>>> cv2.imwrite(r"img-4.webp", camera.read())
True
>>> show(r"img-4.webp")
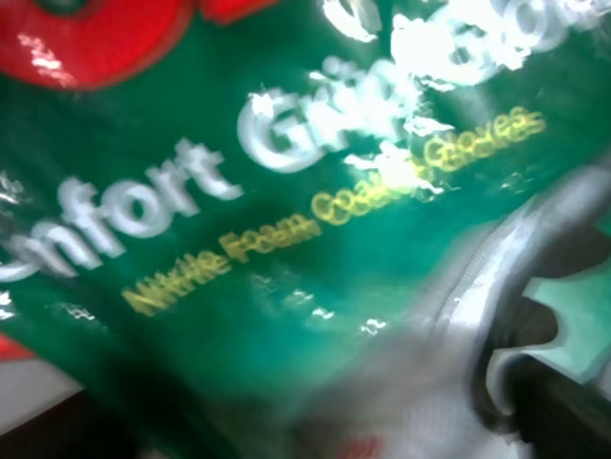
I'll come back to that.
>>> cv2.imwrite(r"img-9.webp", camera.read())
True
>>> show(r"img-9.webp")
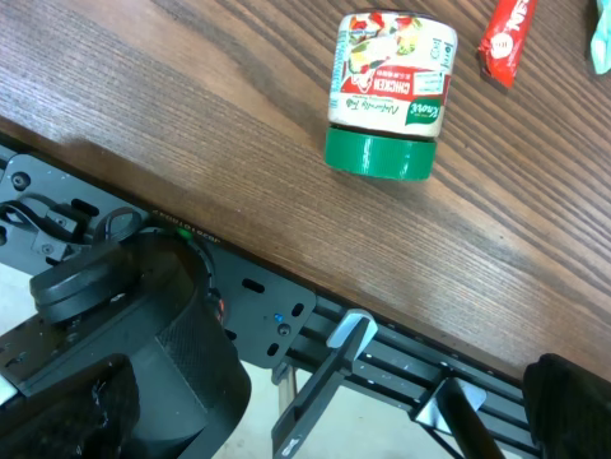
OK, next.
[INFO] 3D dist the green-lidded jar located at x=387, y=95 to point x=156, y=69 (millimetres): 144
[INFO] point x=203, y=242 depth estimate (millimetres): 260
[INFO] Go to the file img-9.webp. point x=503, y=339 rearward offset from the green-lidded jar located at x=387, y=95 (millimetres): 133
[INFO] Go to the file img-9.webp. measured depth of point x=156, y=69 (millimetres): 259
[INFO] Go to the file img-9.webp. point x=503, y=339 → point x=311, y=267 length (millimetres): 183
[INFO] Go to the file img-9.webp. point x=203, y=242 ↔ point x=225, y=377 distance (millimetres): 121
